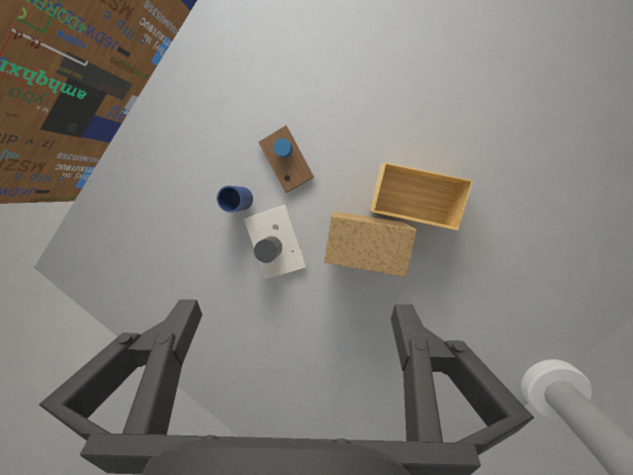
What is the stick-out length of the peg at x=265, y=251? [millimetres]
36 mm
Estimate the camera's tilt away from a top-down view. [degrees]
11°
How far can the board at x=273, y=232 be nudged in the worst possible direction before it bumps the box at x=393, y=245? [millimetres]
43 mm
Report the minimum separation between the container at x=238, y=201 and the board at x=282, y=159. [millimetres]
51 mm
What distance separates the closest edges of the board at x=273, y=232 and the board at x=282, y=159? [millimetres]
19 mm
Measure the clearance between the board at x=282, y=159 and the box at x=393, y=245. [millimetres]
62 mm
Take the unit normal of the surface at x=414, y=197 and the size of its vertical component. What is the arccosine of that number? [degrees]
0°
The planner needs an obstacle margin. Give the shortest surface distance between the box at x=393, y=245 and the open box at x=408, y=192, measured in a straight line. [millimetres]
8 mm
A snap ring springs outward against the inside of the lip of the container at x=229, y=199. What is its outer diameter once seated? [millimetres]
34 mm
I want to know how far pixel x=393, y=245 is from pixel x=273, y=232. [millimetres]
194 mm
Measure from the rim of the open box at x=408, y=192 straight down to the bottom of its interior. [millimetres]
52 mm
